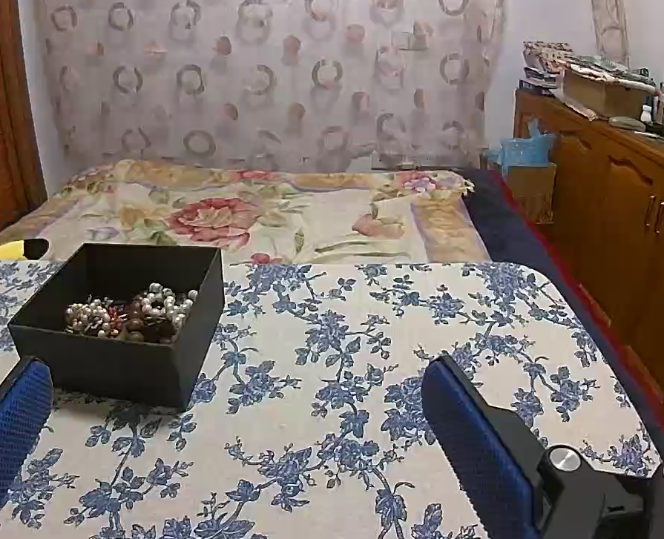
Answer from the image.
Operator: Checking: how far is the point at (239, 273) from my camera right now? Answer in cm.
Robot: Estimated at 43.3cm.
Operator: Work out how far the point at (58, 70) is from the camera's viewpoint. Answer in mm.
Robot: Approximately 1845mm.
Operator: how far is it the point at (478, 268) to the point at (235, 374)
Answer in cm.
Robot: About 26.3cm.
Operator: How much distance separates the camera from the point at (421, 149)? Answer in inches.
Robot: Roughly 85.2in from the viewpoint.
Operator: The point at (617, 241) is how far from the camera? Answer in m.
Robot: Its depth is about 1.365m.
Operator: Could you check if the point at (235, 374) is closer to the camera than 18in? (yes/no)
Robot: Yes.
